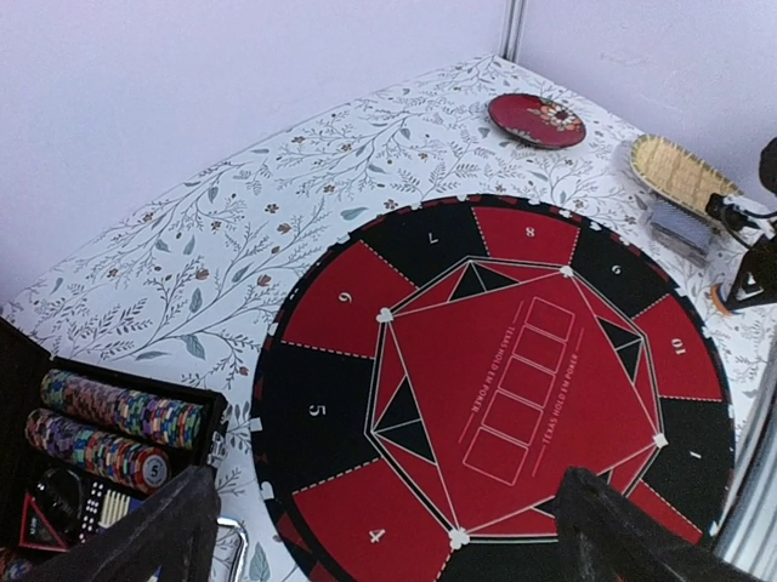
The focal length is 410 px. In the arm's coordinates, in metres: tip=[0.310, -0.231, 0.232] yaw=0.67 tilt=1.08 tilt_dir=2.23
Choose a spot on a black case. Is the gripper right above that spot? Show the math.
Black case: at (30, 363)
Where the gripper would land: (383, 532)
Gap right in the picture ≈ -0.348 m
Gap up in the picture ≈ 0.103 m
Picture right, in the arm's axes = (cos(yaw), sin(yaw)) = (cos(0.67), sin(0.67)) = (0.784, 0.621)
Picture up, in the arm's axes = (-sin(yaw), cos(yaw)) = (-0.621, 0.784)
Move = gap right · picture right + gap up · picture up = -0.348 · (0.784, 0.621) + 0.103 · (-0.621, 0.784) = (-0.337, -0.135) m
Target = tip + move = (0.310, -0.231) + (-0.337, -0.135) = (-0.027, -0.366) m
Distance to move = √((-0.337)² + (-0.135)²) = 0.363 m
Lined up (within 0.02 m)? 0.363 ≥ 0.02, so no
